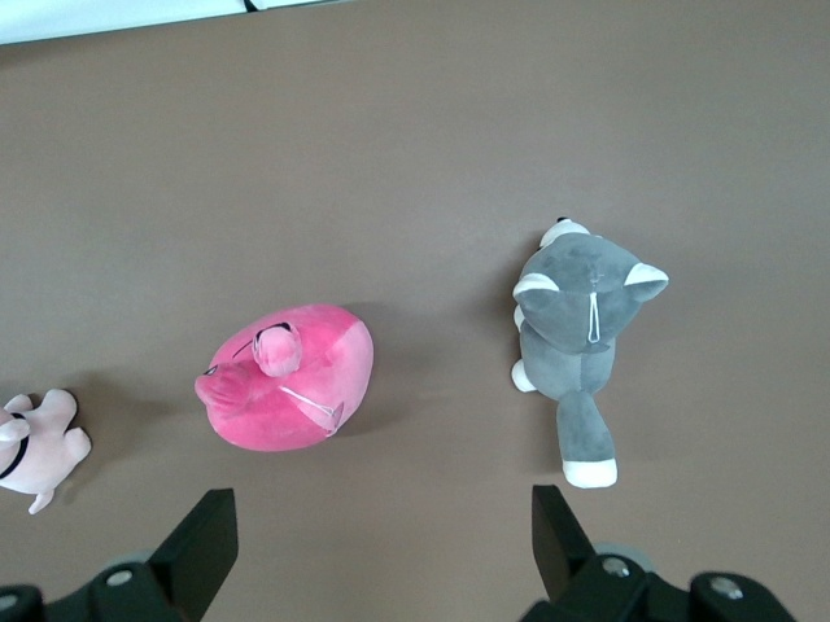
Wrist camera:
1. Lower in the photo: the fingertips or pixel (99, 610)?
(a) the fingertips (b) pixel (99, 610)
b
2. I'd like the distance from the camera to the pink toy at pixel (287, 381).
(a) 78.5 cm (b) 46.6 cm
b
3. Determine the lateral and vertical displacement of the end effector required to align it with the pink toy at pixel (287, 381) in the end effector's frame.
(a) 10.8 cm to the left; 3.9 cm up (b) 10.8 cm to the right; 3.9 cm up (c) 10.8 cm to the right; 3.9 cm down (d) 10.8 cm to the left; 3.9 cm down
d
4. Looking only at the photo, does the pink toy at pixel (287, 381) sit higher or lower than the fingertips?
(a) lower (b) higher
b
